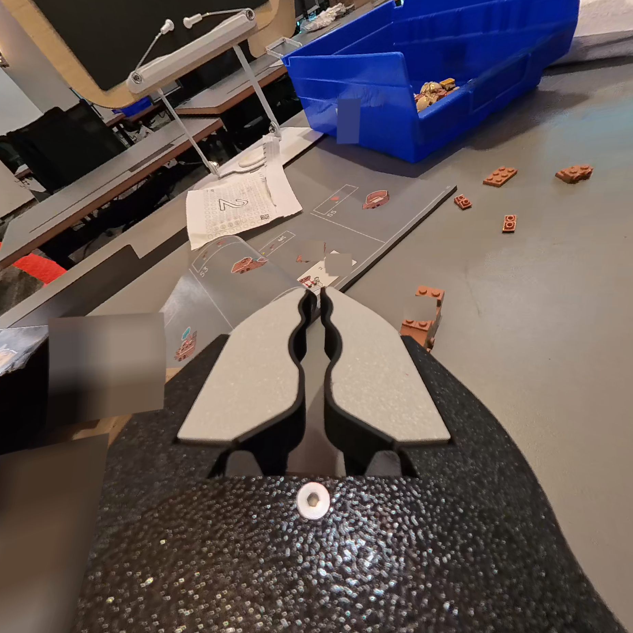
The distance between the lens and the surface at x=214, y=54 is 40.9 cm.
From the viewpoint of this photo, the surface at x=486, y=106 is 28.9 cm away.
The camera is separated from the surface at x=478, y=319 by 17.7 cm.
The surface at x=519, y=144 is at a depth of 27.0 cm.
